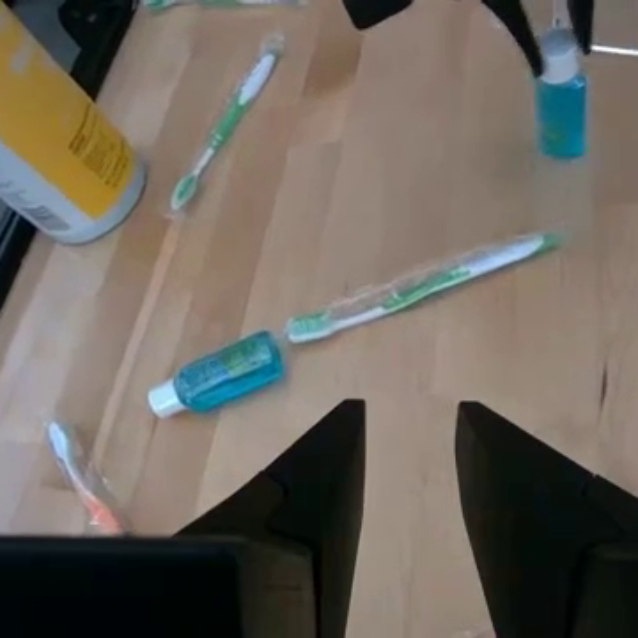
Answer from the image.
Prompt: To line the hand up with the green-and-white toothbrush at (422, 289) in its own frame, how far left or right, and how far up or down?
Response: Move 3.3 centimeters to the right and 5.1 centimeters down.

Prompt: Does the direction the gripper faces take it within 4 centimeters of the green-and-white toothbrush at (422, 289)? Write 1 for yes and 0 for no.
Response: 0

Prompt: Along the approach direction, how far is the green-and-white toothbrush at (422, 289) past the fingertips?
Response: Still 26.4 centimeters.

